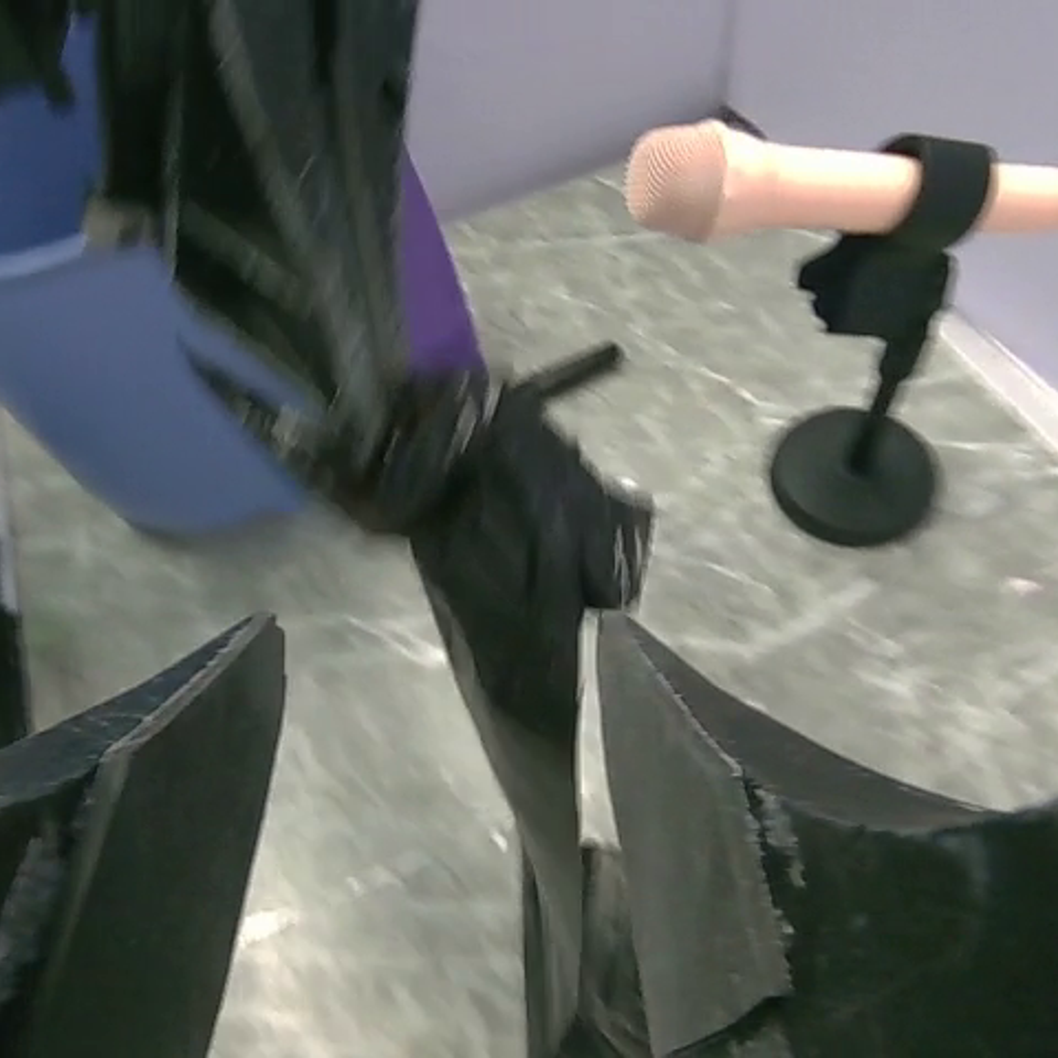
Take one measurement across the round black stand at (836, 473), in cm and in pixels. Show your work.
True size ≈ 10.4 cm
Edges: (774, 454), (932, 503)
Apparent size = √((932 − 774)² + (503 − 454)²) = 165 px
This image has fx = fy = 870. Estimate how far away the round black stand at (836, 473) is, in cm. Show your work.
Distance = focal length × true size / apparent size = 870 × 10.4 / 165 = 54.8 cm
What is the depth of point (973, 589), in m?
0.538
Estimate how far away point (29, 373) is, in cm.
45.4
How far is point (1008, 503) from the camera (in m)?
0.568
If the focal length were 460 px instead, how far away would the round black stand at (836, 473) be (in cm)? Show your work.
Distance = focal length × true size / apparent size = 460 × 10.4 / 165 = 29.0 cm
